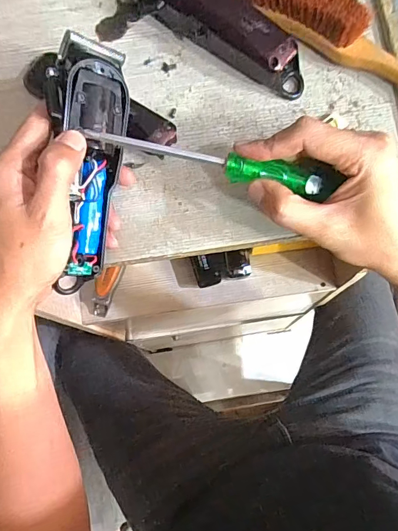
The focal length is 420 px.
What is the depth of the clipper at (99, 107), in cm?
30.5
